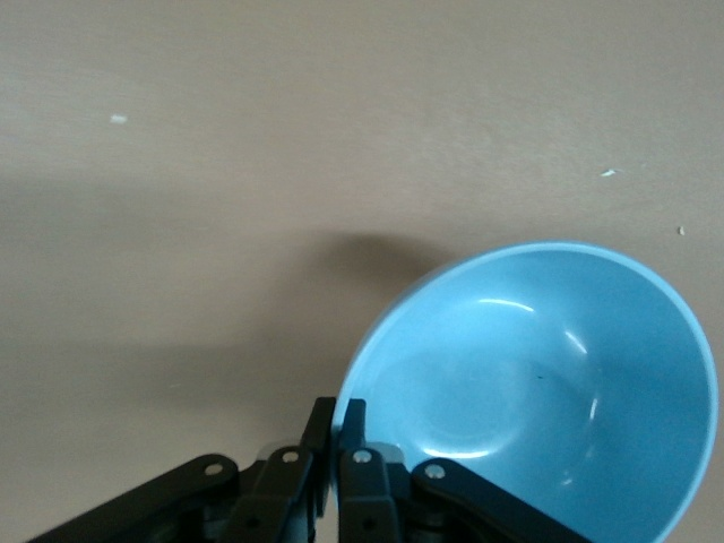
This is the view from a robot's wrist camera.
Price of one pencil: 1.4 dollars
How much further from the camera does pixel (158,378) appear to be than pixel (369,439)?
43 millimetres more distance.

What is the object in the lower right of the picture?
A blue bowl

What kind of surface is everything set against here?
It is a plain, smooth beige surface with a few tiny pale specks on it.

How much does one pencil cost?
1.4 dollars

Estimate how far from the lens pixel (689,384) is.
I'd estimate 155 millimetres.

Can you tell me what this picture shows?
A black robotic gripper is holding the rim of a shiny blue bowl over a plain beige surface.

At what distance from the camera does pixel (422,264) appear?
Its depth is about 221 millimetres.

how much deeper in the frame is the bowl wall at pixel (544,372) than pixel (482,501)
Looks like 86 millimetres.

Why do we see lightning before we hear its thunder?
Light travels much faster through air than sound does.

